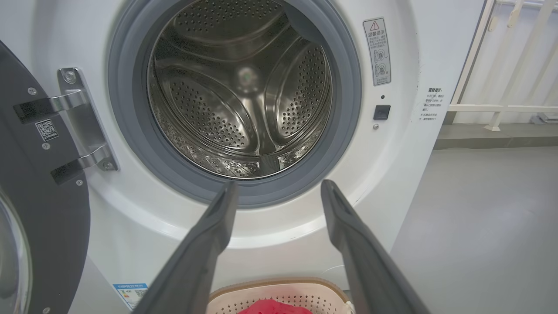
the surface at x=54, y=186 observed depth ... 249 mm
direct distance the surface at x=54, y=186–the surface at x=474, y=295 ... 955 mm
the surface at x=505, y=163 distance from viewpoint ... 1204 mm
